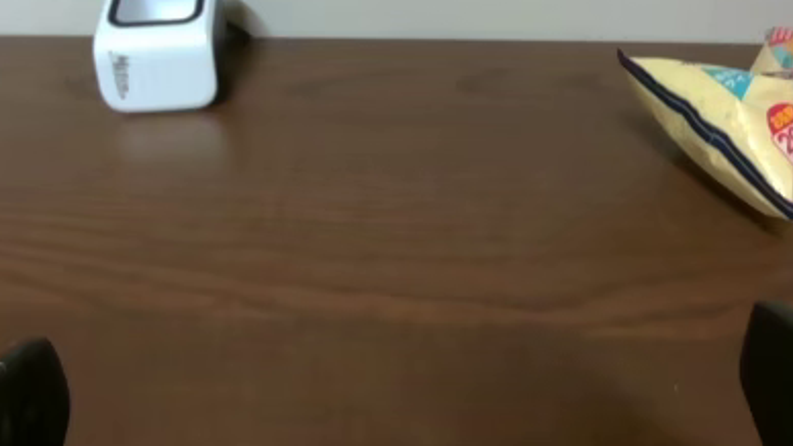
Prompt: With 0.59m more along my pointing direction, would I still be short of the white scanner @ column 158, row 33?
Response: No

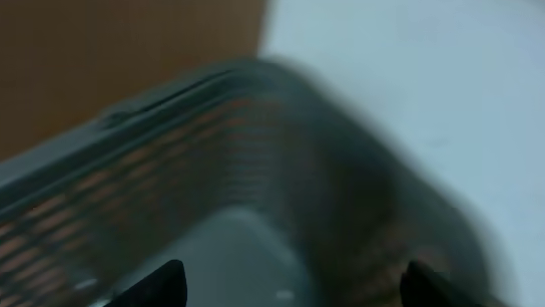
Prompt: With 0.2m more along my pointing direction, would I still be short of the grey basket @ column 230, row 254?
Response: Yes

